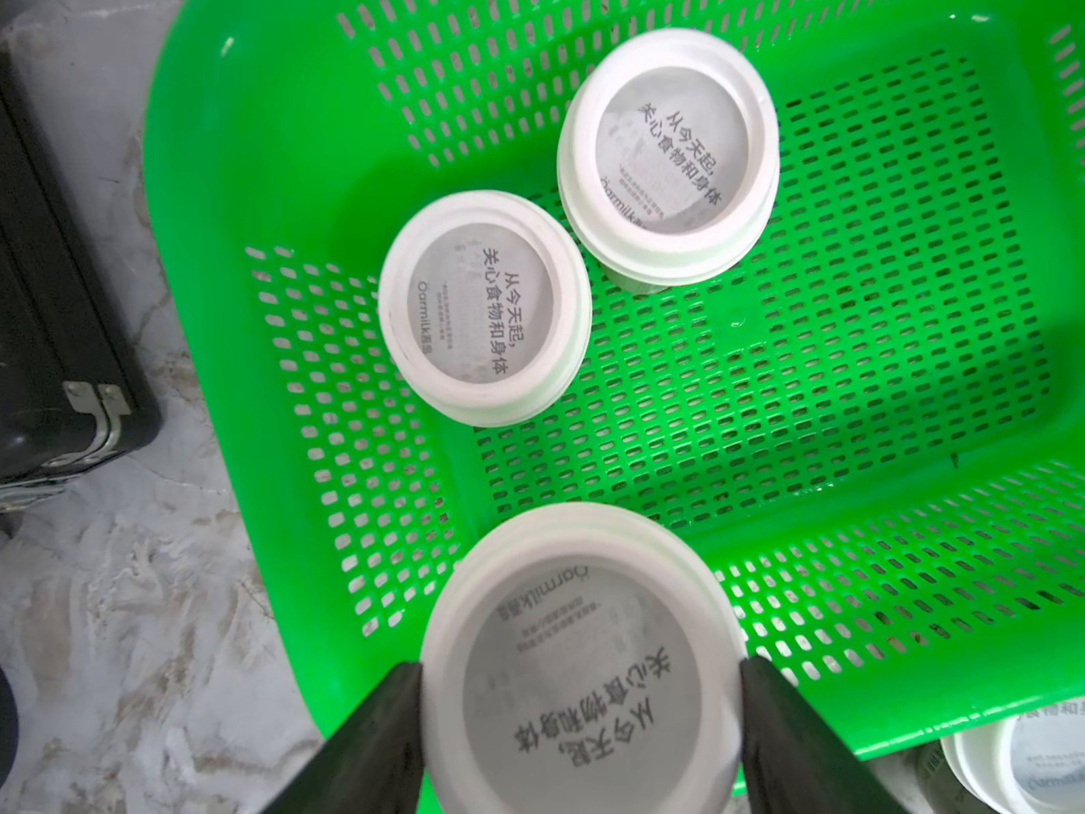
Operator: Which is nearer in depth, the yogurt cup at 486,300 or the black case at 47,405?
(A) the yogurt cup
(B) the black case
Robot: A
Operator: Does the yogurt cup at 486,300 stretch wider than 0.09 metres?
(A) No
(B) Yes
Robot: A
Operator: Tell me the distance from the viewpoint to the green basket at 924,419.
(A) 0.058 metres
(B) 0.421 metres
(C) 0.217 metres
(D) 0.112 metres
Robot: C
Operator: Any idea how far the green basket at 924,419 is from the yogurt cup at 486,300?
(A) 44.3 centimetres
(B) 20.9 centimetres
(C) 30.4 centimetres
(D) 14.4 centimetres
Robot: B
